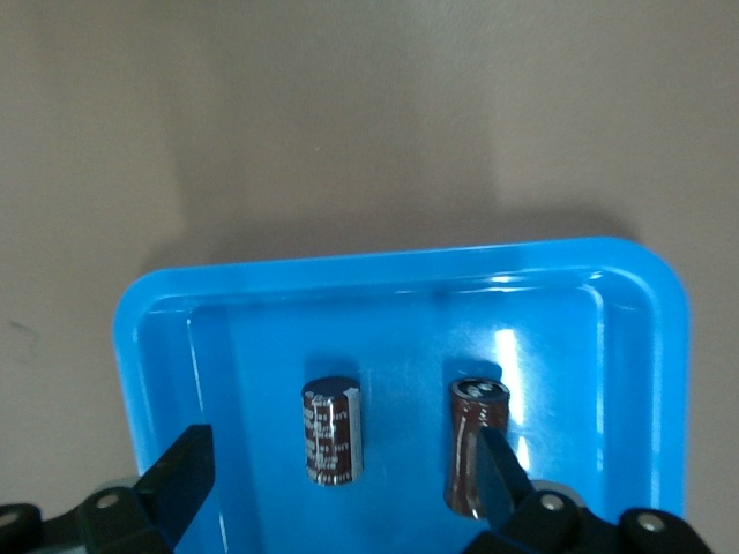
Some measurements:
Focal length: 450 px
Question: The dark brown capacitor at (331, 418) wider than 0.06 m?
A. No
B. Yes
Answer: A

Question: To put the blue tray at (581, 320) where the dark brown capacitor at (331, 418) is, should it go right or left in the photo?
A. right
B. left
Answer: B

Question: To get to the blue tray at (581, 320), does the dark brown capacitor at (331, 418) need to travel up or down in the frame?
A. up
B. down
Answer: A

